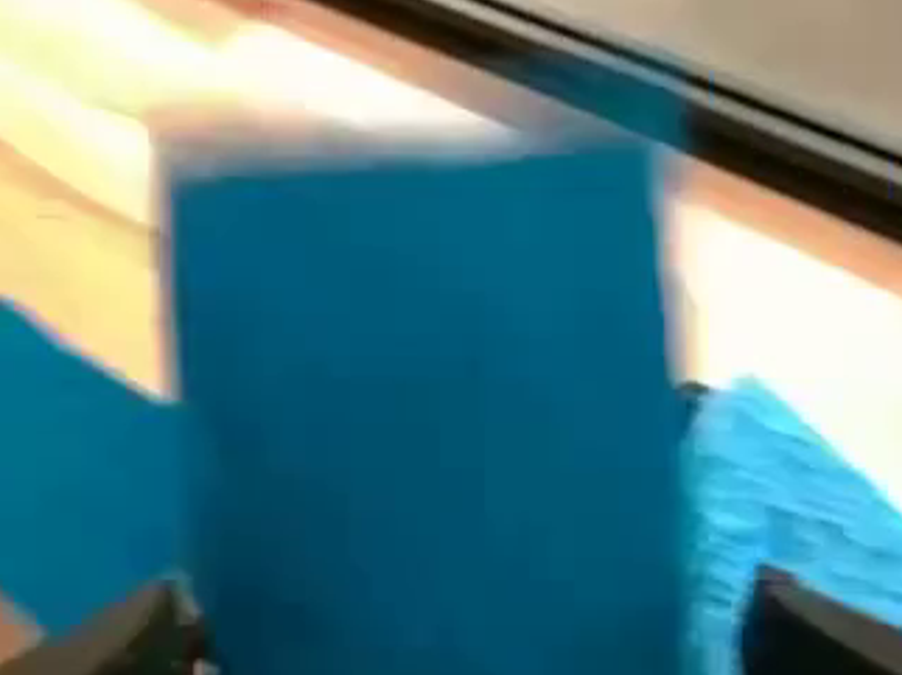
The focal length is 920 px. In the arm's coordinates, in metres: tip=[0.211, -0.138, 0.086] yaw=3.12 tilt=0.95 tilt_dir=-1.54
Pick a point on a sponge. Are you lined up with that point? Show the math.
Sponge: at (424, 508)
Going straight down, the gripper lands at: (476, 631)
Error right in the picture ≈ -0.006 m
Error up in the picture ≈ 0.007 m
Picture right, in the arm's axes = (cos(yaw), sin(yaw)) = (cos(3.12), sin(3.12)) = (-1.000, 0.022)
Picture up, in the arm's axes = (-sin(yaw), cos(yaw)) = (-0.022, -1.000)
Move = error right * picture right + error up * picture up = -0.006 * (-1.000, 0.022) + 0.007 * (-0.022, -1.000) = (0.006, -0.007) m
Goal = tip + move = (0.211, -0.138) + (0.006, -0.007) = (0.217, -0.145) m
Distance to move = sqrt(0.006^2 + (-0.007)^2) = 0.009 m
Lined up (within 0.02 m)? 0.009 < 0.02, so yes
